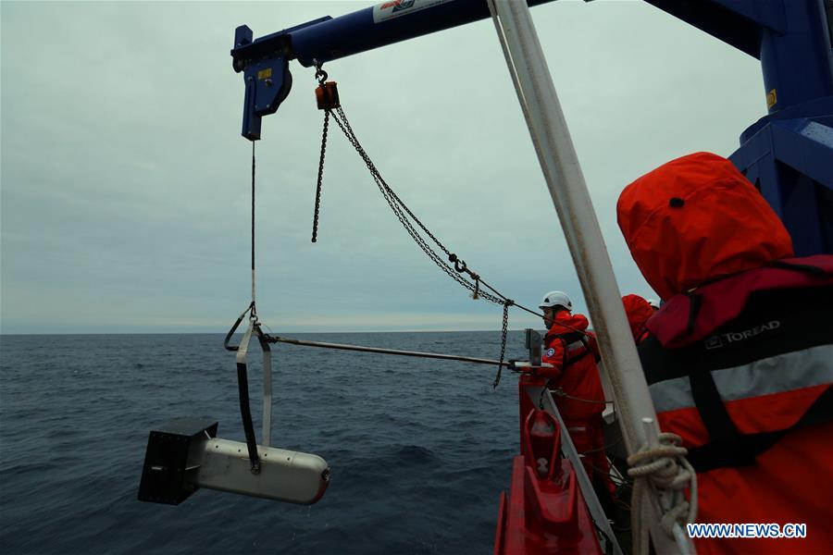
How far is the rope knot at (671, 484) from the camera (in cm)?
98.7
